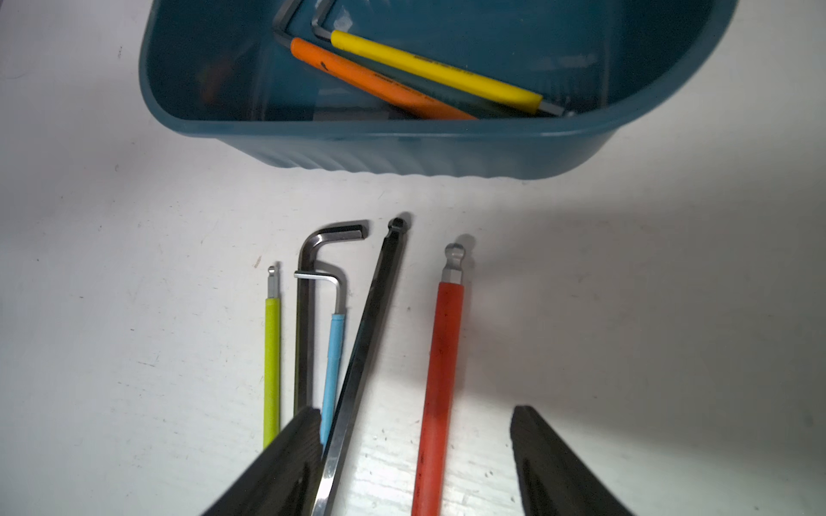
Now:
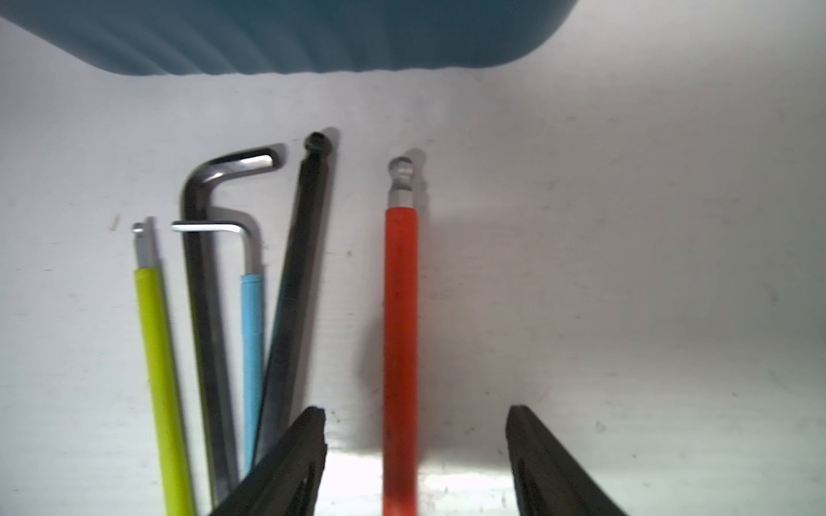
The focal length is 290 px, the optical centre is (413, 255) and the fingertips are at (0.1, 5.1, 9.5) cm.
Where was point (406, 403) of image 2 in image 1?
[438, 438]
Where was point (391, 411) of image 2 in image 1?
[426, 440]
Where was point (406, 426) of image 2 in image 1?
[437, 455]
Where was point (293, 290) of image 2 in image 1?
[367, 331]
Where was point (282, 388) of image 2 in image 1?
[352, 405]
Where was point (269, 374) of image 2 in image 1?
[343, 392]
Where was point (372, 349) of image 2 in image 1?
[418, 387]
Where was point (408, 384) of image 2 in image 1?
[441, 422]
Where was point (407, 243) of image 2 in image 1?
[452, 311]
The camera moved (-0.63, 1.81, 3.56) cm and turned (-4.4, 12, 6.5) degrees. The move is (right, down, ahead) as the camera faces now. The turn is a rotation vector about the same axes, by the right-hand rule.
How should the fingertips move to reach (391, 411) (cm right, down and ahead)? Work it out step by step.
Same point in image 1: (426, 440)
Lens distortion: small
With the camera's turn undone = (426, 440) rotated by (4.4, -12, -6.5) degrees = (385, 412)
Parallax in x = 385 - 391 = -6 px, too small to triangulate
Estimated depth ≈ 10.8 cm
Right of the camera ≈ -0.8 cm
Down from the camera ≈ 5.4 cm
From the fingertips = (right, down, depth) - fingertips = (-0.8, 5.4, 10.8) - (0.1, 5.1, 9.5) = (-0.9, 0.3, 1.3) cm
Between the fingers? maybe
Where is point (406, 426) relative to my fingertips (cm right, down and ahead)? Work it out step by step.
Same point in image 1: (437, 455)
Lens distortion: small
With the camera's turn undone = (437, 455) rotated by (4.4, -12, -6.5) degrees = (397, 423)
Parallax in x = 397 - 406 = -9 px, too small to triangulate
Estimated depth ≈ 10.8 cm
Right of the camera ≈ -0.3 cm
Down from the camera ≈ 5.9 cm
From the fingertips = (right, down, depth) - fingertips = (-0.3, 5.9, 10.8) - (0.1, 5.1, 9.5) = (-0.4, 0.8, 1.3) cm
Between the fingers? maybe
